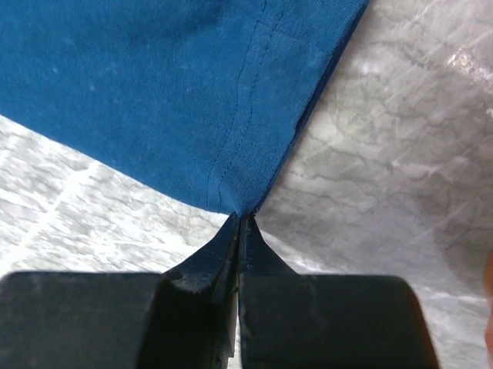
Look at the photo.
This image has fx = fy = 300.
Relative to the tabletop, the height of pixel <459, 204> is 0.0 centimetres.
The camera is 12.2 centimetres above the tabletop.
